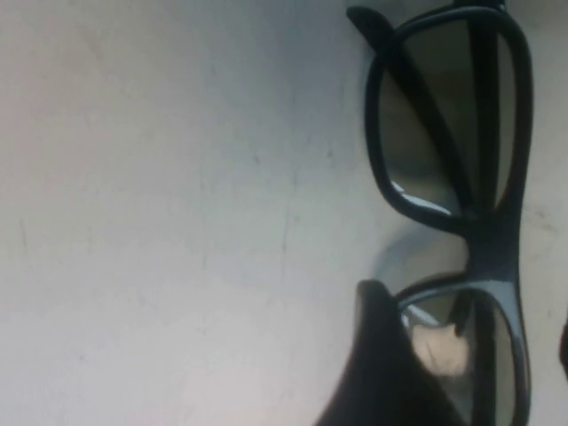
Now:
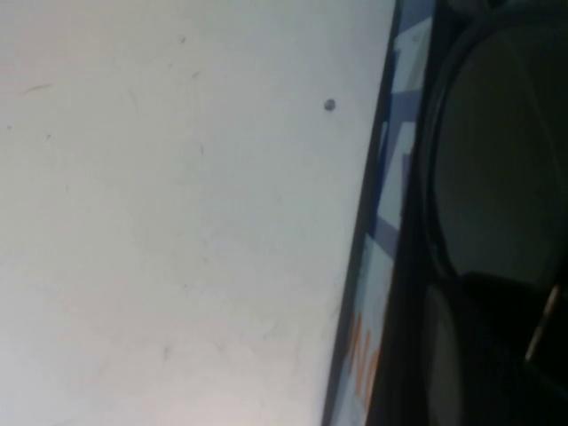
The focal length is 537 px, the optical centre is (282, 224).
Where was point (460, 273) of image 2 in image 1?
moved
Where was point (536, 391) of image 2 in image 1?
on the gripper
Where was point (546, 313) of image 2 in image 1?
on the gripper
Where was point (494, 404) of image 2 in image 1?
on the gripper
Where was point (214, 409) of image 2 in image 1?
out of view
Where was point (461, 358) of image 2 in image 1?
on the gripper
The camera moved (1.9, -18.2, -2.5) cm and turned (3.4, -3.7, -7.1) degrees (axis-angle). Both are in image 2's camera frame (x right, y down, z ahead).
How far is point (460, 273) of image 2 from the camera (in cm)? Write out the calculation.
Match in image 1: it moved, so can't triangulate
Depth by eye ≈ 12.4 cm
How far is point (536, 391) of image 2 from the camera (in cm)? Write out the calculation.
Match in image 1: it moves with the camera, so can't triangulate
Depth by eye ≈ 6.1 cm
